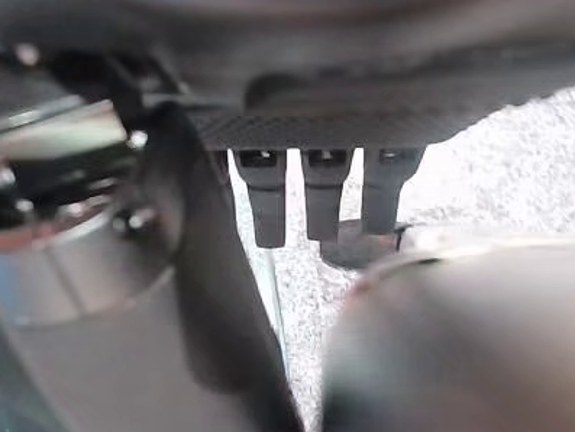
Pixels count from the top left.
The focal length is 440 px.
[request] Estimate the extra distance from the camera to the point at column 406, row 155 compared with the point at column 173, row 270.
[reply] Depth difference is 5.0cm.
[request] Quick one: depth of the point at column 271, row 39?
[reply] Somewhere near 5.9cm.
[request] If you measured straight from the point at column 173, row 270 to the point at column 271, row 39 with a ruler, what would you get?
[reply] I get 3.4cm.
